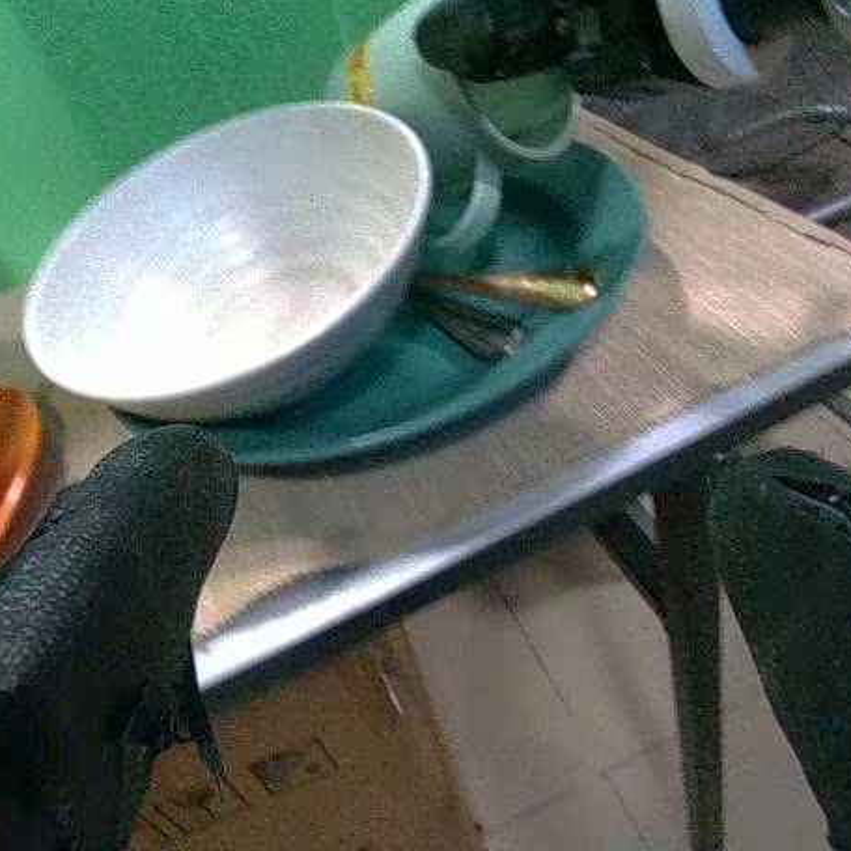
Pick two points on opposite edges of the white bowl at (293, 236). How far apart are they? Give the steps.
True size ≈ 14.4 cm
Edge pixels: (51, 382), (429, 155)
Apparent size = √((429 − 51)² + (382 − 155)²) = 441 px
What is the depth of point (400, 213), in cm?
27.6
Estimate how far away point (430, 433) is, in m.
0.259
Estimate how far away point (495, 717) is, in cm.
82.3
